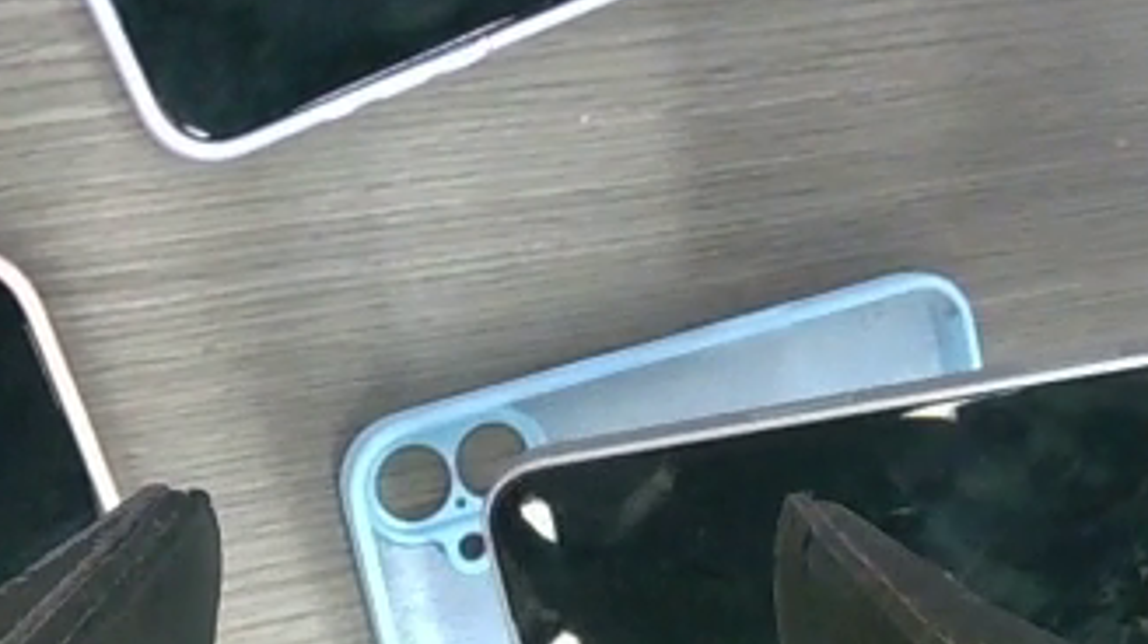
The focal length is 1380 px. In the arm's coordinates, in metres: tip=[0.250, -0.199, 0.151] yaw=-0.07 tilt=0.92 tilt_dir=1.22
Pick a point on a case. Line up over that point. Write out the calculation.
Case: at (439, 621)
Spot straight below the gripper: (273, 449)
Gap right in the picture ≈ 0.034 m
Gap up in the picture ≈ -0.037 m
Picture right, in the arm's axes = (cos(yaw), sin(yaw)) = (cos(-0.07), sin(-0.07)) = (0.998, -0.070)
Picture up, in the arm's axes = (-sin(yaw), cos(yaw)) = (0.070, 0.998)
Move = gap right × picture right + gap up × picture up = 0.034 × (0.998, -0.070) + (-0.037) × (0.070, 0.998) = (0.031, -0.039) m
Goal = tip + move = (0.250, -0.199) + (0.031, -0.039) = (0.281, -0.238) m
Distance to move = √(0.031² + (-0.039)²) = 0.050 m
Lined up before the move (within 0.02 m)? 0.050 ≥ 0.02, so no
